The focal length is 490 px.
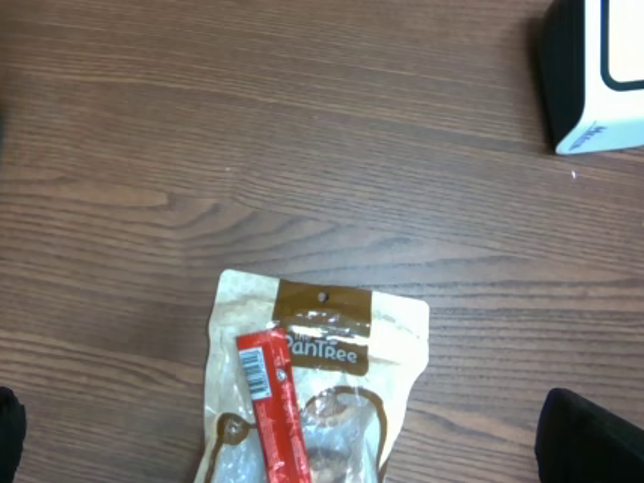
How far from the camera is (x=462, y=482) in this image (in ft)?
1.17

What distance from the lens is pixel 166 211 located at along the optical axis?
0.37 meters

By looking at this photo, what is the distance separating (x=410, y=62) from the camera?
0.41m

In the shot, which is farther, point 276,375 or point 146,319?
point 146,319

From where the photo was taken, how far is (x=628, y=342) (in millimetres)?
386

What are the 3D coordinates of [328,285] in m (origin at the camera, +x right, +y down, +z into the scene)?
(0.004, 0.033, 0.370)

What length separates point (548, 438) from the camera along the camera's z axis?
0.09m

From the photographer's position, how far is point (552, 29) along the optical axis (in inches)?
15.22

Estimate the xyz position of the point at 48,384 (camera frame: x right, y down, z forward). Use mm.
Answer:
(-198, 104, 334)

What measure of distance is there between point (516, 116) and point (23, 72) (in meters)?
0.40

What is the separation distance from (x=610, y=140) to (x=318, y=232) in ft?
0.76

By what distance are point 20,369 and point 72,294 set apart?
6.5 centimetres

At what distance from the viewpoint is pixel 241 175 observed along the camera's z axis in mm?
378

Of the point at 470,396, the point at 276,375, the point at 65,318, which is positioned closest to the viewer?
the point at 276,375

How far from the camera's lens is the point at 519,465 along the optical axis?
0.36m

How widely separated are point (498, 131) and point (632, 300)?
16.3 centimetres

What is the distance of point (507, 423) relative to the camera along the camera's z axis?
1.200 ft

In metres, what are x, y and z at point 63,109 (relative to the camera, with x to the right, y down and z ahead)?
(-0.207, -0.106, 0.372)

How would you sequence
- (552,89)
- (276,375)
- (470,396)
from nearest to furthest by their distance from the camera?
1. (276,375)
2. (470,396)
3. (552,89)

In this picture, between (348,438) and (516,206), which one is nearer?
(348,438)

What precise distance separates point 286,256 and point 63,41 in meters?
0.26

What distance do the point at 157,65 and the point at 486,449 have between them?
387mm

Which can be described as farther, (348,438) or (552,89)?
(552,89)
